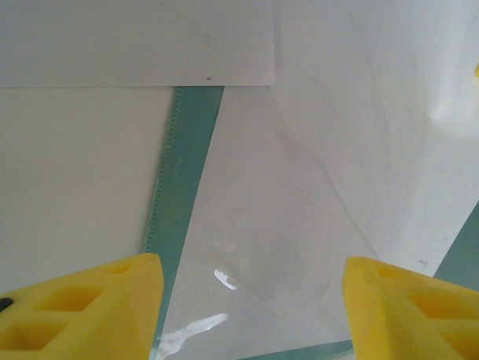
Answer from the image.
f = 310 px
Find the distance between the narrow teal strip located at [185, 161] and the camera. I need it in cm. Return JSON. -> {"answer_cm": 13.6}
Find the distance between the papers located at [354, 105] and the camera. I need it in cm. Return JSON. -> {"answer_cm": 19.6}
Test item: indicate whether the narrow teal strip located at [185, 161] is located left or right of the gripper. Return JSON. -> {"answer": "left"}
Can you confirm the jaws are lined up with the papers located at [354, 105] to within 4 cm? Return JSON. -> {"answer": false}
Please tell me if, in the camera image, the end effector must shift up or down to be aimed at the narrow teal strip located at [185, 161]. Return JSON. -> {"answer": "up"}
